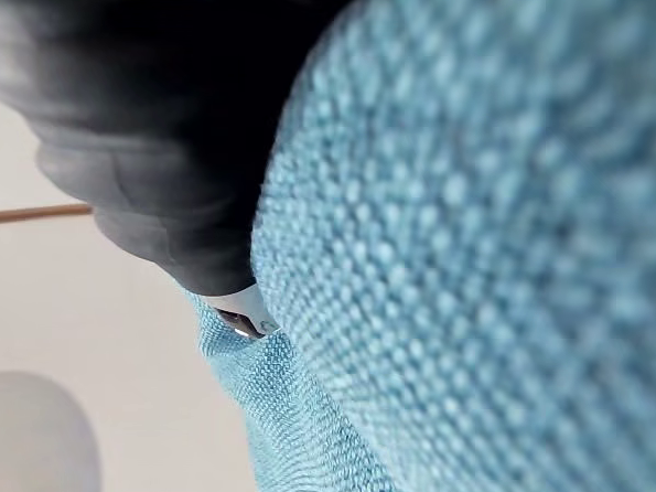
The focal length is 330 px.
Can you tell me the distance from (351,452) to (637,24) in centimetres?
8.4

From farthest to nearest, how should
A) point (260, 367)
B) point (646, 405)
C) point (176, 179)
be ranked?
point (260, 367) > point (176, 179) > point (646, 405)

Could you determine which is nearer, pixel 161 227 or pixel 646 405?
pixel 646 405

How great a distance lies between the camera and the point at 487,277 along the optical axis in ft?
0.116

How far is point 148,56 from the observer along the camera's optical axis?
4.1cm

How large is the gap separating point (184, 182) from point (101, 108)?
0.055ft

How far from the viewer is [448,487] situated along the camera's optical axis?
0.048 metres

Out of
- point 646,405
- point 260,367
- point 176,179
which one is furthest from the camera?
point 260,367

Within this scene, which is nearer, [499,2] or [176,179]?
[499,2]

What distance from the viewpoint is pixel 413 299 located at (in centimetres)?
4.3

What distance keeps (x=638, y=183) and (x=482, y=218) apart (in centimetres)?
1.3

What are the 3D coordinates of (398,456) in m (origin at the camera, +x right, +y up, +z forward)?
(0.012, -0.036, 0.055)

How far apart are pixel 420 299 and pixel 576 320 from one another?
1.6 centimetres

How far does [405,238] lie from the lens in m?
0.041

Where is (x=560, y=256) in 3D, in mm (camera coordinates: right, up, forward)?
(22, -1, 32)

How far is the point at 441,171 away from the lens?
3.7 centimetres

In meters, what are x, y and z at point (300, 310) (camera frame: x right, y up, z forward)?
(-0.005, -0.013, 0.065)

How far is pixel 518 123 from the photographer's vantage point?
1.27 inches

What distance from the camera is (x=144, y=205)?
0.224 ft

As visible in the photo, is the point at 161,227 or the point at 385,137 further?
the point at 161,227

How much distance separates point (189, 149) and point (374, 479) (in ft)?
0.250

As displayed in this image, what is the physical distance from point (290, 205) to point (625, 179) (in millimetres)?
45

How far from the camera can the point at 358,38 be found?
0.132 ft
